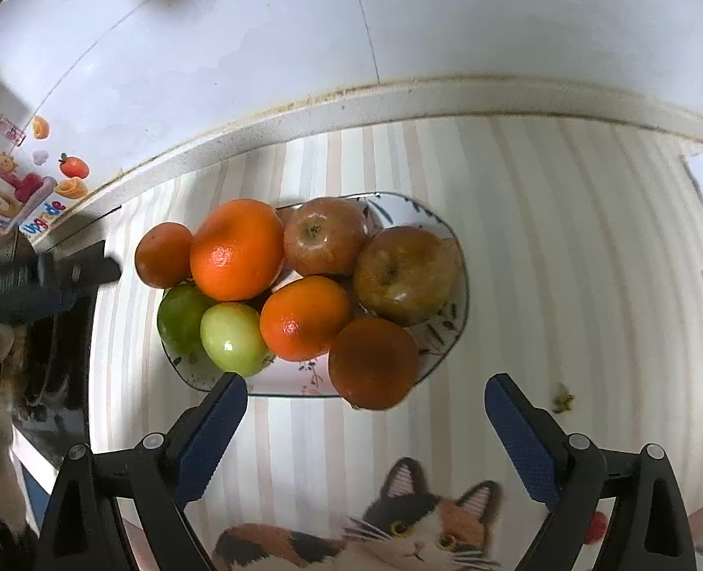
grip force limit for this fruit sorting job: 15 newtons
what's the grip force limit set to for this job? the grip force limit is 15 newtons.
Camera distance of the patterned bowl at (435, 345)? A rough figure will do. roughly 203 millimeters
Check whether the distance from the camera to the raised ledge at (417, 105) is below 540 millimeters. yes
Which object has the greater depth, the red apple at (324, 238) or the dark orange fruit at (375, 363)? the red apple
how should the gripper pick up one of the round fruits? gently, with a light squeeze around the middle
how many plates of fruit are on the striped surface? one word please one
Roughly how far is the patterned bowl at (435, 345) from the brownish apple at (405, 275) in the actual scene? A rough figure will do. roughly 59 millimeters
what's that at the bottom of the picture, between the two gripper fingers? it's a picture of a calico cat with yellow eyes.
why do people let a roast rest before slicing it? so it keeps more of its juices
